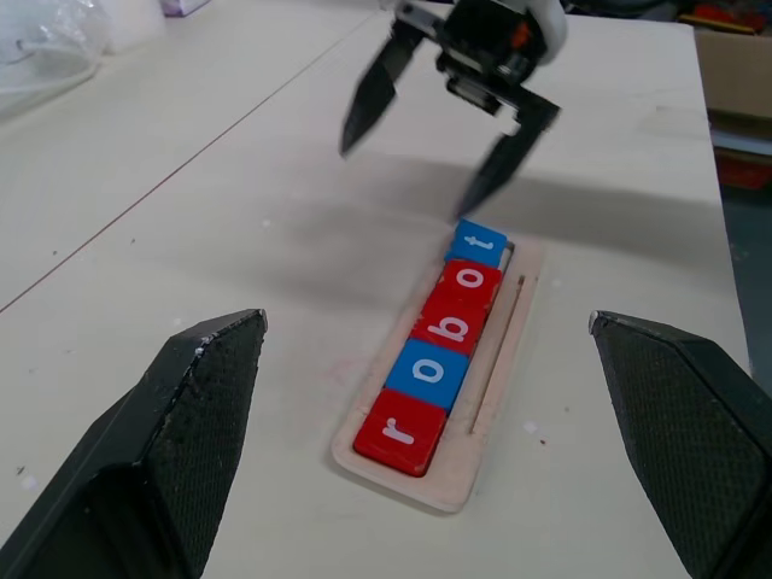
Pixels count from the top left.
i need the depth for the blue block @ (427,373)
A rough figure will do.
Approx. 22 centimeters.
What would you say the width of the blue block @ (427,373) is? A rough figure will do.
Approx. 3 centimeters.
